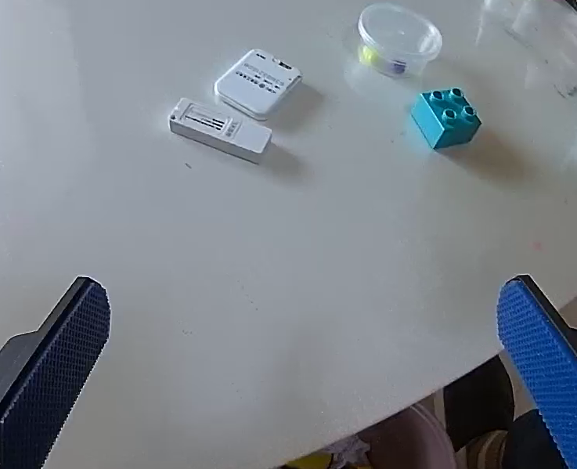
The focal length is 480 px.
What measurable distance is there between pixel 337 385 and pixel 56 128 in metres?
0.20

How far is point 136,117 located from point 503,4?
1.186 feet

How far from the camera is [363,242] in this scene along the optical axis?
248mm

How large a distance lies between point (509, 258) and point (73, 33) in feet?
1.04

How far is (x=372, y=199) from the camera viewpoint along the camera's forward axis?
0.26m

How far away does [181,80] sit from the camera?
282mm

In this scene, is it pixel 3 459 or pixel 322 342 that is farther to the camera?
pixel 322 342

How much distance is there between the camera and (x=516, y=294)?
0.10 meters

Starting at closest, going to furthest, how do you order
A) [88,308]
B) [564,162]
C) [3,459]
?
[3,459] → [88,308] → [564,162]

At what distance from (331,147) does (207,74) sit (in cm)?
9.2

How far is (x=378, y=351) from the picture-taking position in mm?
221

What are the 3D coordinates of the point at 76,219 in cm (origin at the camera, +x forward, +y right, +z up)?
(22.8, -10.7, 0.5)

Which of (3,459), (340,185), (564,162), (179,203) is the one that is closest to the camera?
(3,459)

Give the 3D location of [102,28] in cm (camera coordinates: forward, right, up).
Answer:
(29.4, -13.1, 13.8)

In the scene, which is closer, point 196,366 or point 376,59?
point 196,366

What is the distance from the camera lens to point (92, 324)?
0.348 feet

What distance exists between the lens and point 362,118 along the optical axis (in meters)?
0.29

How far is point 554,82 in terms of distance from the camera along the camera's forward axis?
346mm

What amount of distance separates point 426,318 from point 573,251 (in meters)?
0.12

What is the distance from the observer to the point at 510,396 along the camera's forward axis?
2.042 feet

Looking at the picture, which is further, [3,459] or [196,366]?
[196,366]

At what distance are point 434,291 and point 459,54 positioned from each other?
0.20 m

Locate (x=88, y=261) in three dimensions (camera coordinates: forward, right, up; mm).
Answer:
(219, -96, -15)
